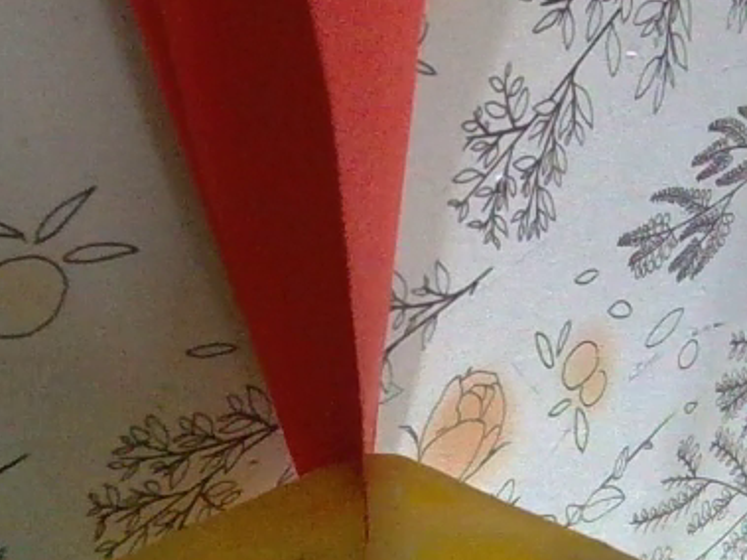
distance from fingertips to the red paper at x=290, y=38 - 6 cm
